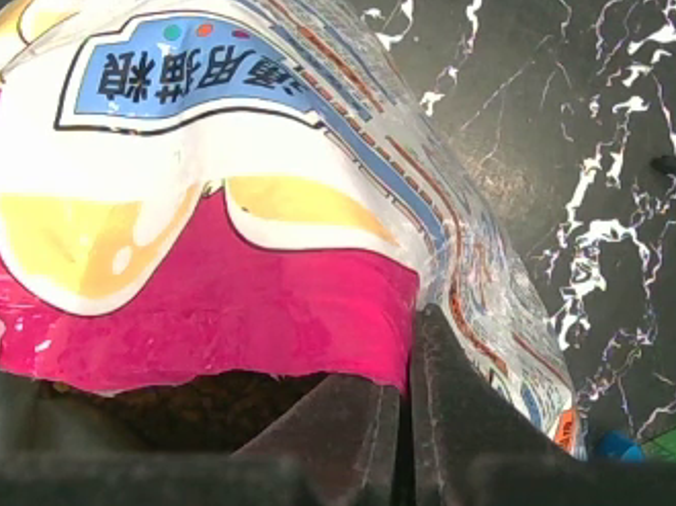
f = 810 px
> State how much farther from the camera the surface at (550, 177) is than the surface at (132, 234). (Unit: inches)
roughly 12.2 inches
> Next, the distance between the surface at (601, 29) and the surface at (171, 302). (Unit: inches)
roughly 15.5 inches
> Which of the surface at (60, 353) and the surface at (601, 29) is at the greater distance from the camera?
the surface at (601, 29)
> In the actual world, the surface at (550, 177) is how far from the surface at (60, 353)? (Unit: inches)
roughly 14.3 inches
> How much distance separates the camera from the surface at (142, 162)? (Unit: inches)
roughly 6.4 inches
